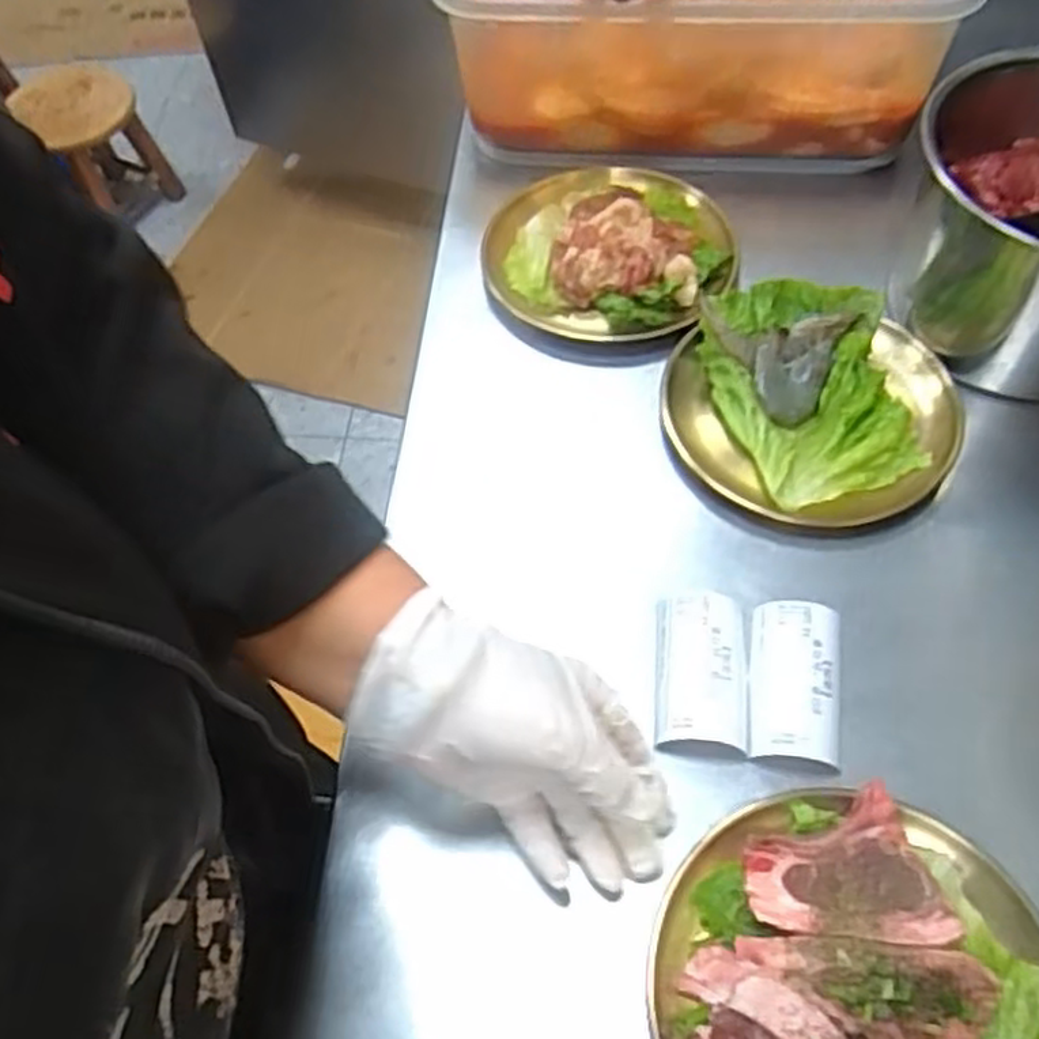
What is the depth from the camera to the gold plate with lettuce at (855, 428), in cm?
53.2
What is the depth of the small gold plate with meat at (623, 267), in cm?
61.0
